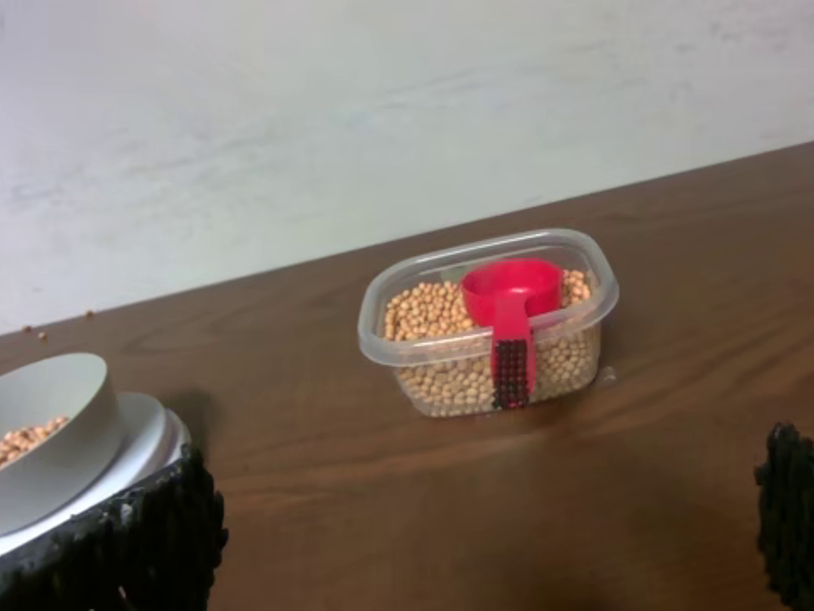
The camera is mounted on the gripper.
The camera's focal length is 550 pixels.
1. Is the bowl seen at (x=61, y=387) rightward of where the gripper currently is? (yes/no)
no
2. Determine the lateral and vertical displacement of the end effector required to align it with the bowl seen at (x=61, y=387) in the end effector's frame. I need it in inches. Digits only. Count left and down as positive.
(10.9, 5.1)
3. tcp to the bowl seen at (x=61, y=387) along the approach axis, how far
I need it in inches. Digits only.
9.1
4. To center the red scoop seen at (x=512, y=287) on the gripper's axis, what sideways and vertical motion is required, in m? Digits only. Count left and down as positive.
(-0.021, 0.065)
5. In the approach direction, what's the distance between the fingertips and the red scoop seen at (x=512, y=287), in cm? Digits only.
24.9
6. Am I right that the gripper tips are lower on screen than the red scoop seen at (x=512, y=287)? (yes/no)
yes
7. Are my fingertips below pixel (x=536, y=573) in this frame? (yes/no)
no
